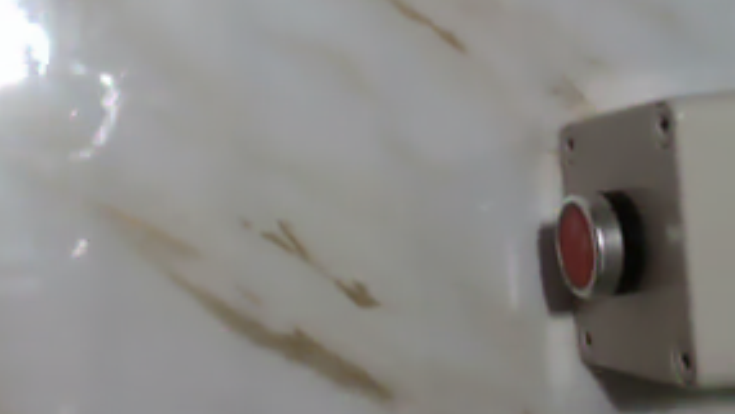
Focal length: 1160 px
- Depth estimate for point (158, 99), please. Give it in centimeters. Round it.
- Around 34 centimeters.
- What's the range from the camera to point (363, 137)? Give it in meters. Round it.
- Around 0.35 meters.
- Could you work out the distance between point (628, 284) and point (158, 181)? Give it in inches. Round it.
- Around 5 inches.
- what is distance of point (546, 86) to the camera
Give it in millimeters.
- Around 368 millimeters.
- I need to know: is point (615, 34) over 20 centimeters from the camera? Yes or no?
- Yes.
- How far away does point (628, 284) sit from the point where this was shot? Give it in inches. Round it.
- Around 13 inches.
